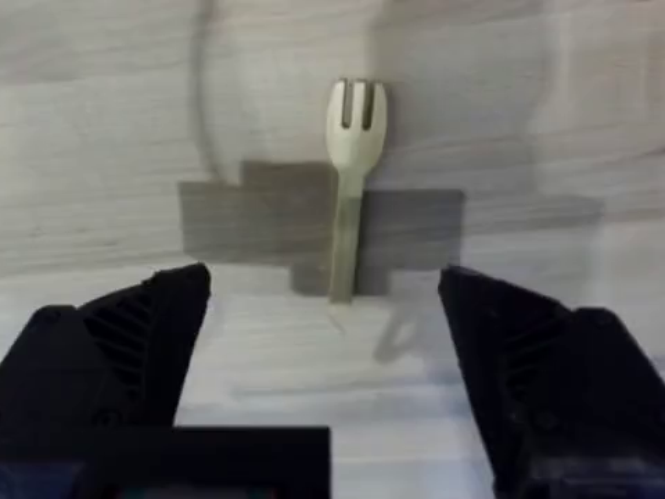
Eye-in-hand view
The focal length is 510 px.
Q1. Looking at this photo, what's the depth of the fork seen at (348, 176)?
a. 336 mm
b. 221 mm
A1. b.

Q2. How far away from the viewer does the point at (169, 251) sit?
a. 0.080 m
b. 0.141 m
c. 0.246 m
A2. c.

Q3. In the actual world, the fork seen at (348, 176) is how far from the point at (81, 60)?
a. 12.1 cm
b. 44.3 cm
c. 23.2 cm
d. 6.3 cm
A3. a.

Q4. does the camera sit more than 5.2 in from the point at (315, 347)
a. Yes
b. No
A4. a.

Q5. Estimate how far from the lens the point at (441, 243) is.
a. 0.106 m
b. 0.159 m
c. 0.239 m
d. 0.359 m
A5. c.

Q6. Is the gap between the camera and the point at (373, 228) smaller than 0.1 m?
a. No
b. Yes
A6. a.

